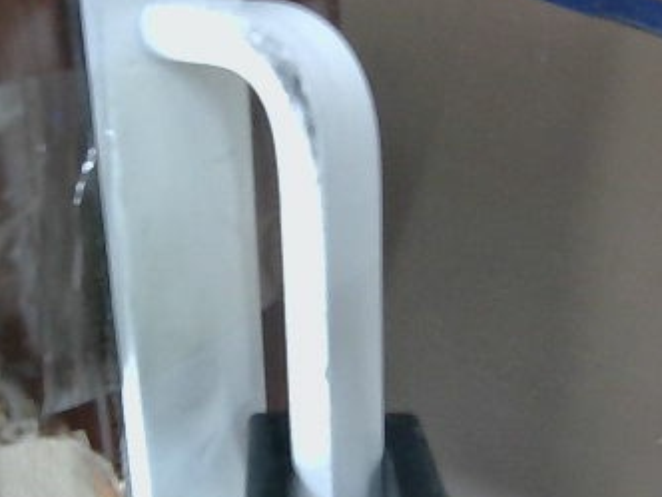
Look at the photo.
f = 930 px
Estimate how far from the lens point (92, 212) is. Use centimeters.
approx. 13.3 cm
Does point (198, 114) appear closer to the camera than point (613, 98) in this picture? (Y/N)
Y
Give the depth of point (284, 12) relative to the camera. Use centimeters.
approx. 12.0 cm
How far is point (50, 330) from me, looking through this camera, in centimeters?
approx. 13.5 cm
